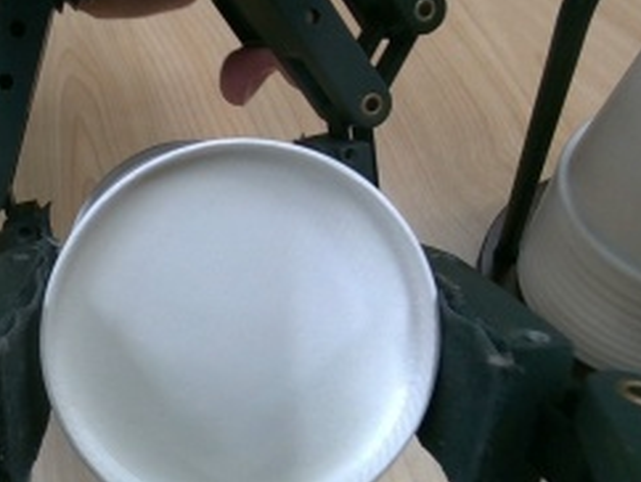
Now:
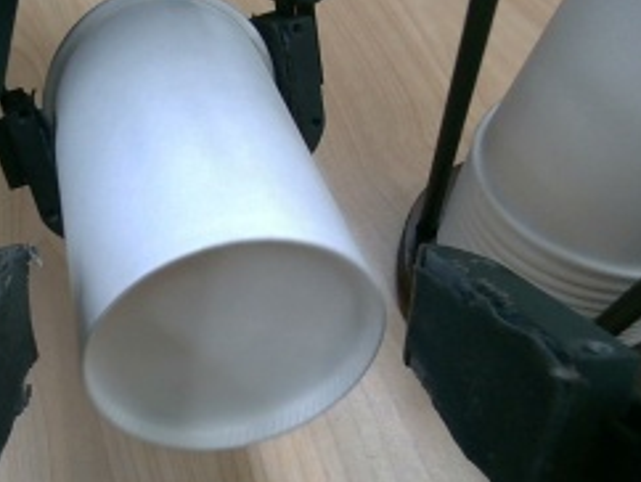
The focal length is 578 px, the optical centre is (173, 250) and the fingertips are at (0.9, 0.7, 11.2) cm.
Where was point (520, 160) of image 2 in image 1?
[610, 183]
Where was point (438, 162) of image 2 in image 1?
[519, 188]
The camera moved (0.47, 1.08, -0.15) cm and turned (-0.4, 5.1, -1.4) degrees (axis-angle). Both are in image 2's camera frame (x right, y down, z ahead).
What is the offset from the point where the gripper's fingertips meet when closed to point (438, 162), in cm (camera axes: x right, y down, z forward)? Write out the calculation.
Same point in image 1: (519, 188)
Lens distortion: small
Corrected for the turn = (519, 188) rotated by (0.4, -5.1, 1.4) degrees = (454, 194)
Shift in y = 194 - 162 = 32 px
Pixels from centre = 194 - 250 = -56 px
Depth = (focal length × move down - pixels from centre × move ahead) / shift = (578 × 1.08 - (-56) × (-0.15)) / 32 = (624.24 - 8.4) / 32 = 615.84 / 32 = 19.2 cm
Right of the camera = (x - centre x) × depth / focal length = (438 - 173) × 19.2 / 578 = 8.8 cm
Down from the camera = (y - centre y) × depth / focal length = (162 - 250) × 19.2 / 578 = -2.9 cm
From the fingertips = (right, down, depth) - fingertips = (8.8, -2.9, 19.2) - (0.9, 0.7, 11.2) = (7.9, -3.6, 8.0) cm
Between the fingers? no
